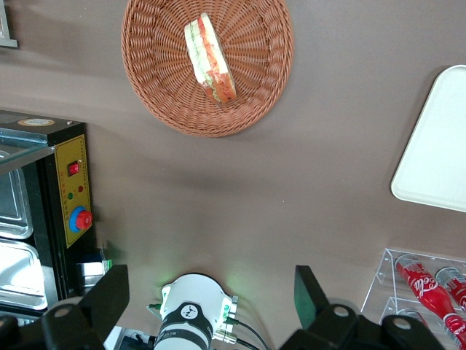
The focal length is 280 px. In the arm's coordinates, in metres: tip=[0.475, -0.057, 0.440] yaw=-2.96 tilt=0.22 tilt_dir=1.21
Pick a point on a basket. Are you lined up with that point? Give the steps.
Basket: at (156, 103)
Spot straight below the gripper: (252, 128)
Offset right in the picture ≈ -0.178 m
Offset up in the picture ≈ 0.055 m
Picture right, in the arm's axes = (cos(yaw), sin(yaw)) = (cos(-2.96), sin(-2.96)) = (-0.984, -0.181)
Picture up, in the arm's axes = (-sin(yaw), cos(yaw)) = (0.181, -0.984)
Move = offset right × picture right + offset up × picture up = -0.178 × (-0.984, -0.181) + 0.055 × (0.181, -0.984) = (0.185, -0.022) m
New position = tip + move = (0.475, -0.057) + (0.185, -0.022) = (0.660, -0.079) m
Distance to move = √(0.185² + (-0.022)²) = 0.186 m
Lined up (within 0.02 m)? 0.186 ≥ 0.02, so no
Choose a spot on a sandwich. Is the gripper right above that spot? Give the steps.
Sandwich: at (209, 58)
Spot straight below the gripper: (252, 128)
Offset right in the picture ≈ -0.061 m
Offset up in the picture ≈ 0.127 m
Picture right, in the arm's axes = (cos(yaw), sin(yaw)) = (cos(-2.96), sin(-2.96)) = (-0.984, -0.181)
Picture up, in the arm's axes = (-sin(yaw), cos(yaw)) = (0.181, -0.984)
Move = offset right × picture right + offset up × picture up = -0.061 × (-0.984, -0.181) + 0.127 × (0.181, -0.984) = (0.083, -0.114) m
New position = tip + move = (0.475, -0.057) + (0.083, -0.114) = (0.558, -0.171) m
Distance to move = √(0.083² + (-0.114)²) = 0.141 m
Lined up (within 0.02 m)? 0.141 ≥ 0.02, so no
